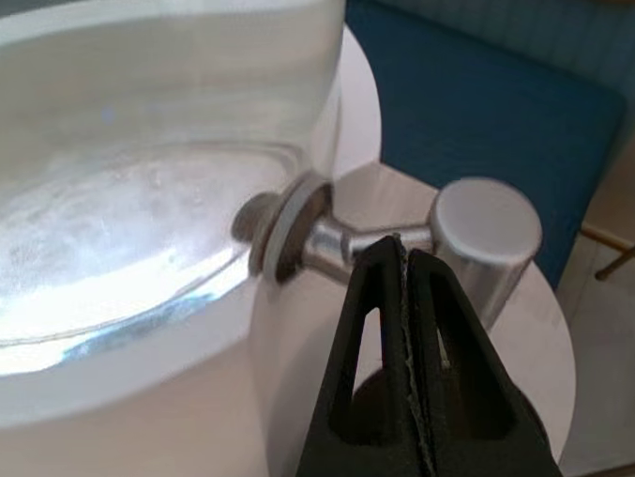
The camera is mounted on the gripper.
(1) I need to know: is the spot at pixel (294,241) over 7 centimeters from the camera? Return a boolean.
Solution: true
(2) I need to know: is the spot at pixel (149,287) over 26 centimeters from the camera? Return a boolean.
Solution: false
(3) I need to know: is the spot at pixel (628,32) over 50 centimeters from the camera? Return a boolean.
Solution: true
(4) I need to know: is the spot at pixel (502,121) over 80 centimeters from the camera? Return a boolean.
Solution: true
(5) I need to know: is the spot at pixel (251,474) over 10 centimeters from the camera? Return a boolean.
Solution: true
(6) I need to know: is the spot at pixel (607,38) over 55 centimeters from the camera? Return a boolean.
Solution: true
